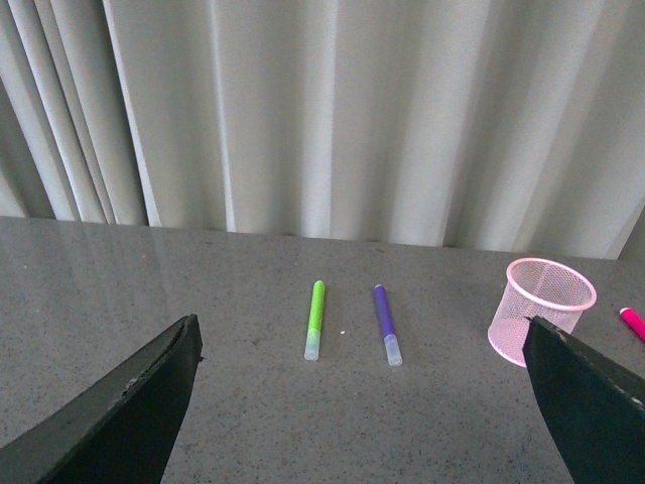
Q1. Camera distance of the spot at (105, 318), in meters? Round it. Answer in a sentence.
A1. The depth of the spot at (105, 318) is 0.50 meters.

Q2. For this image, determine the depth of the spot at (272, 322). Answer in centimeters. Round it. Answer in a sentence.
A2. Measured from the camera, the spot at (272, 322) is 50 centimeters away.

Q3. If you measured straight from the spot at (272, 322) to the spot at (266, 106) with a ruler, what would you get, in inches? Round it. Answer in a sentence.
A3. The 3D distance between the spot at (272, 322) and the spot at (266, 106) comes to 12 inches.

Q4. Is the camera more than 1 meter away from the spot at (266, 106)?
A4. No.

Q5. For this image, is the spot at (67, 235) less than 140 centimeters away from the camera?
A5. Yes.

